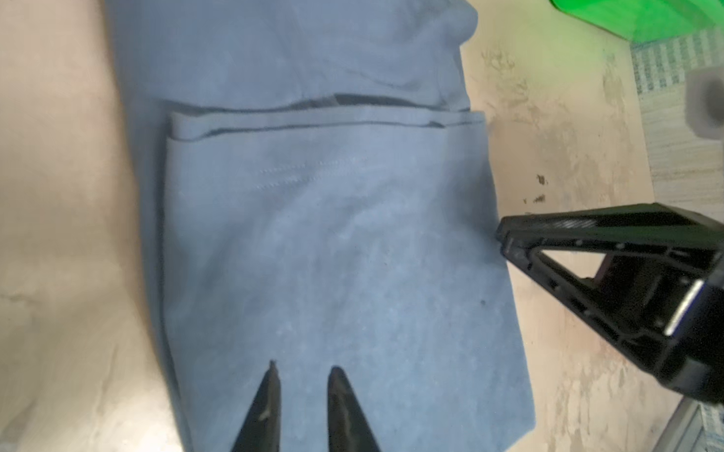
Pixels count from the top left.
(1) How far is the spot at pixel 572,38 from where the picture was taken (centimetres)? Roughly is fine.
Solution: Somewhere near 42 centimetres.
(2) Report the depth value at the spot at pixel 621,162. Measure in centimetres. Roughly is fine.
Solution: It's roughly 49 centimetres from the lens.
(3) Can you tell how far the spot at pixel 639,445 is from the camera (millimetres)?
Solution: That's 448 millimetres.
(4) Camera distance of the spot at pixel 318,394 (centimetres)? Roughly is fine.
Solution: About 15 centimetres from the camera.
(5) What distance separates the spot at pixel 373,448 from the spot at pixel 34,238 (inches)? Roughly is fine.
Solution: Around 5 inches.
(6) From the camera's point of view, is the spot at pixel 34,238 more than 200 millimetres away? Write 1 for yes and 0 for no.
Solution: 0
